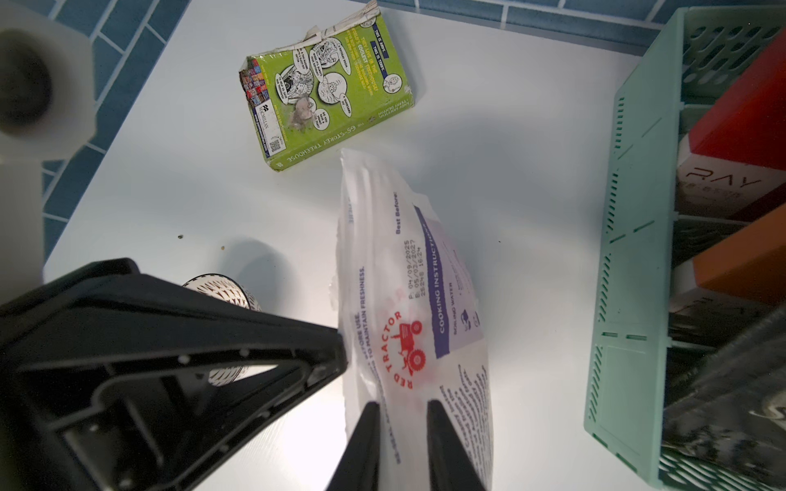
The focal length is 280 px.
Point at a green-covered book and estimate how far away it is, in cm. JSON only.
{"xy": [327, 93], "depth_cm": 33.2}
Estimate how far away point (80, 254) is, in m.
0.404
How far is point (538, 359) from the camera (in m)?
0.269
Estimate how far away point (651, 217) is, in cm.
21.3
